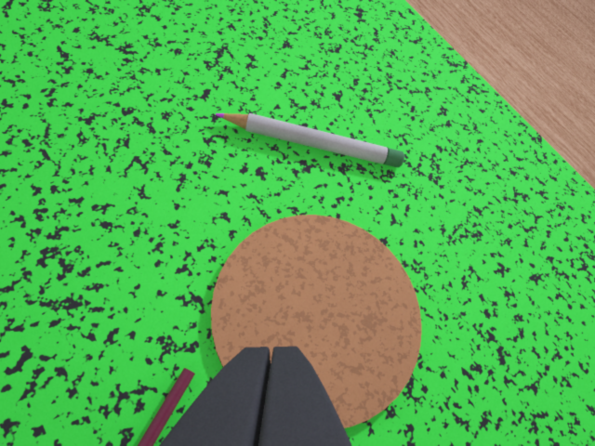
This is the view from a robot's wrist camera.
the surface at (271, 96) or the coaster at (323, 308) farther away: The surface at (271, 96)
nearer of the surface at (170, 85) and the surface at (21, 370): The surface at (21, 370)
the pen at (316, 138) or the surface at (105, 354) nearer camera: The surface at (105, 354)
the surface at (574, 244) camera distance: 0.233 m
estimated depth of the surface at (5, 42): 0.219 m
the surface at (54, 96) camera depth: 0.210 m
